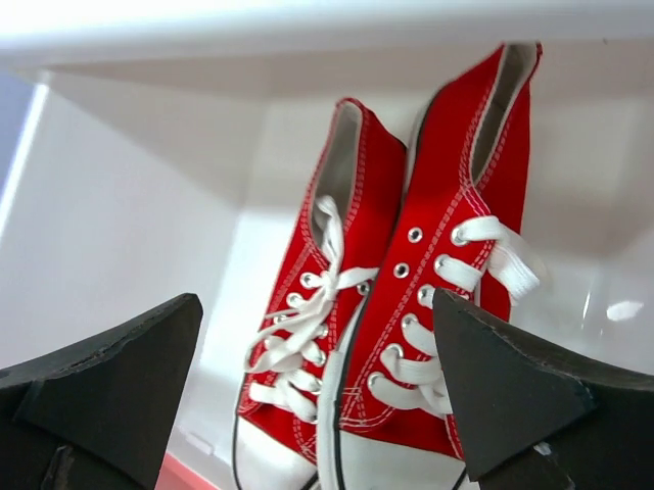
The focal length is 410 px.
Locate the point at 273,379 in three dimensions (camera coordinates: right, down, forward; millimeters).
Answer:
(-32, 76, 232)

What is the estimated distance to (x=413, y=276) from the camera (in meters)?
0.18

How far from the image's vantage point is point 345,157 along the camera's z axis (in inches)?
9.05

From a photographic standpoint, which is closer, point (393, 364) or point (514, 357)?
point (514, 357)

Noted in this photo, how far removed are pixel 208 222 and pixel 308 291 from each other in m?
0.13

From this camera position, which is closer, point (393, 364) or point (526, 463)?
point (526, 463)

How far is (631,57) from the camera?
0.795 feet

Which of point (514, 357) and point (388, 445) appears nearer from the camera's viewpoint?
point (514, 357)

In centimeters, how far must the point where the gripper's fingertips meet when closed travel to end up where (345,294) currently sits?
6.2

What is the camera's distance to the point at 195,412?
328mm

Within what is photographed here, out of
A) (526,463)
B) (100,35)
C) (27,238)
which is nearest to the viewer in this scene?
(526,463)

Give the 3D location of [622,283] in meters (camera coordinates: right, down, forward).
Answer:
(0.168, 0.020, 0.228)

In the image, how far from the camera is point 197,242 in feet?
1.02

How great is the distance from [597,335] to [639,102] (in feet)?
0.46

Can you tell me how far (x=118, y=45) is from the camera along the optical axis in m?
0.15

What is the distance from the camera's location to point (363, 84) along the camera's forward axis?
303 millimetres

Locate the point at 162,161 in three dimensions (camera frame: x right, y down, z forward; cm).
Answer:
(-11.1, -5.8, 27.0)

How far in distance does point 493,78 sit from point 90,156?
0.21m

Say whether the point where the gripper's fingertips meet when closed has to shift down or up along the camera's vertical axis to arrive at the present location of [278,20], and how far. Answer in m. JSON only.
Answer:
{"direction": "up", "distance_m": 0.085}

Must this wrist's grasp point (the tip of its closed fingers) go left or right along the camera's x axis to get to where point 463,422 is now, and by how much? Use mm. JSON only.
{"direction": "right", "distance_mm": 44}

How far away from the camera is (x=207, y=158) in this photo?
0.991 feet

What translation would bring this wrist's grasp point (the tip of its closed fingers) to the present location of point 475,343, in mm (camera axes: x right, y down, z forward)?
(43, 6, -45)

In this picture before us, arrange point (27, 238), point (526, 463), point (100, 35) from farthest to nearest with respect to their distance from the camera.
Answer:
point (27, 238), point (100, 35), point (526, 463)

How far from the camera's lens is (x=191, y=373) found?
1.100 ft

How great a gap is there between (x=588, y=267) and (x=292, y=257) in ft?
0.57

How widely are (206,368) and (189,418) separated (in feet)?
0.15
